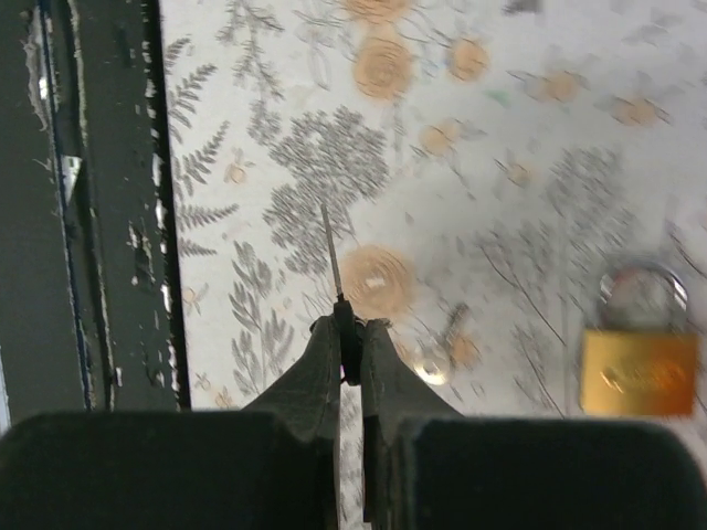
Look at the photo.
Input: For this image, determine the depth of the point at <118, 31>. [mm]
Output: From where the picture was taken, the point at <118, 31> is about 253 mm away.
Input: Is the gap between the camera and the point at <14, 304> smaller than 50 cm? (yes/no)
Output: yes
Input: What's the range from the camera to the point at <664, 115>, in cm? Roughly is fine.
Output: The point at <664, 115> has a depth from the camera of 21 cm.
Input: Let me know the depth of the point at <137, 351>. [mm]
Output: The depth of the point at <137, 351> is 278 mm.
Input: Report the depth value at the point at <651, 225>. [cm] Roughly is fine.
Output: The camera is separated from the point at <651, 225> by 21 cm.
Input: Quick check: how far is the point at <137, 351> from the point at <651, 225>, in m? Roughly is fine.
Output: Straight-line distance, the point at <137, 351> to the point at <651, 225>: 0.28 m.
